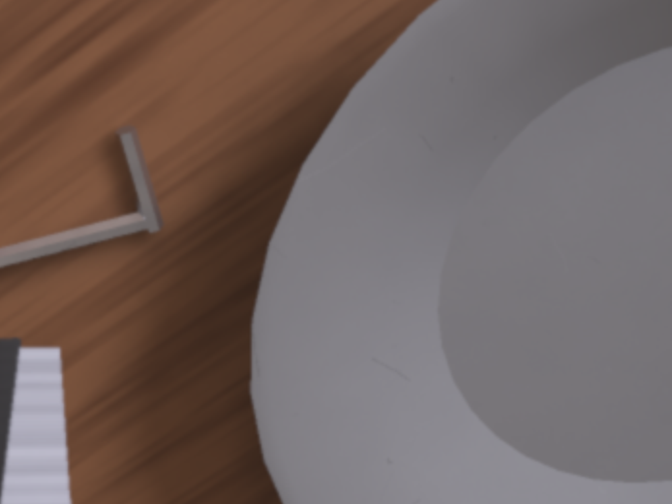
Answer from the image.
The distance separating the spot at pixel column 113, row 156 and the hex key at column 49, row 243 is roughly 1.8 cm.
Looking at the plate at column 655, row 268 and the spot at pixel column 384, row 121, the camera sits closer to the spot at pixel column 384, row 121.
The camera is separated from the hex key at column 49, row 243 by 20.2 cm.
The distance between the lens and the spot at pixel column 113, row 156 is 20.0 cm.
